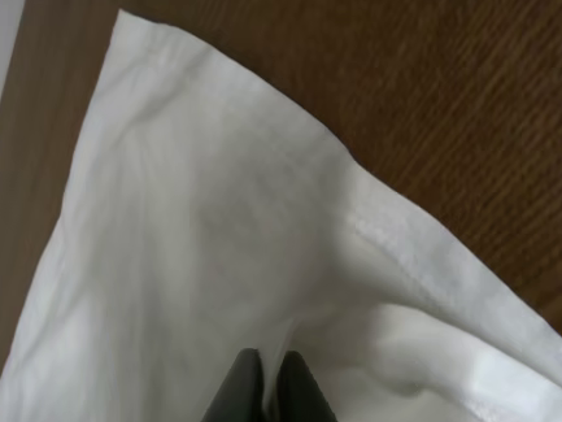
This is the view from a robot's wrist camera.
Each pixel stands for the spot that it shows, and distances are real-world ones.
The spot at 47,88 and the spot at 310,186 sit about 24.8 cm from each other.
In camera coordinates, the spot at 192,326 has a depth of 20.2 cm.
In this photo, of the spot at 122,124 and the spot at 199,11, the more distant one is the spot at 122,124.
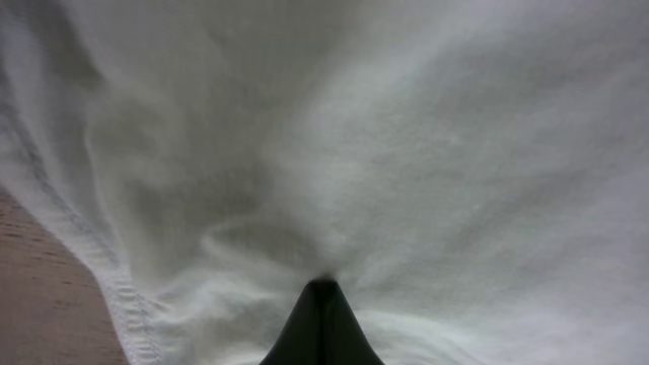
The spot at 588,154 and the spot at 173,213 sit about 9.2 cm from each other.
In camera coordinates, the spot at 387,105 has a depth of 6.4 cm.
